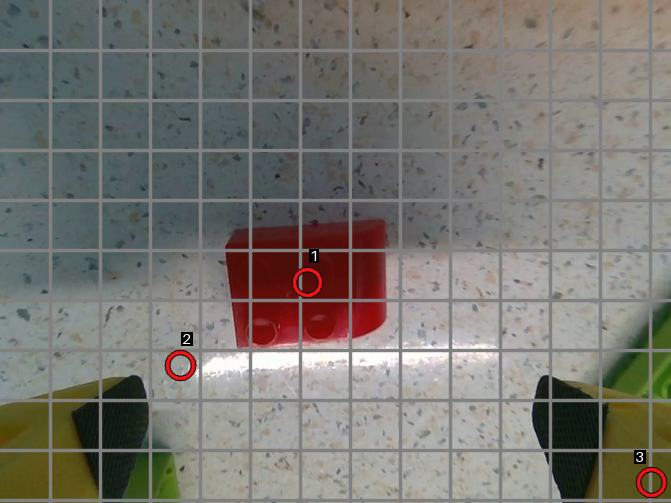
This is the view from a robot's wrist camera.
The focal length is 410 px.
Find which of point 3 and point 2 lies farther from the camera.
Point 2 is more distant.

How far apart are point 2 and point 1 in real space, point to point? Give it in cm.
Around 5.7 centimetres.

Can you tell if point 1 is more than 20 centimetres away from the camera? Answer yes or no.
no

